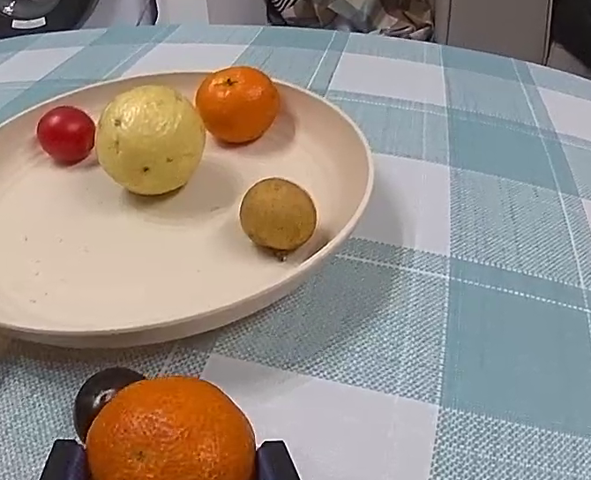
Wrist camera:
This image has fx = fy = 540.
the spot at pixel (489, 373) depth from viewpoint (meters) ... 0.174
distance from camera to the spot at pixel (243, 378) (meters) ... 0.169
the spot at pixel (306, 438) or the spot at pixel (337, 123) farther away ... spot at pixel (337, 123)
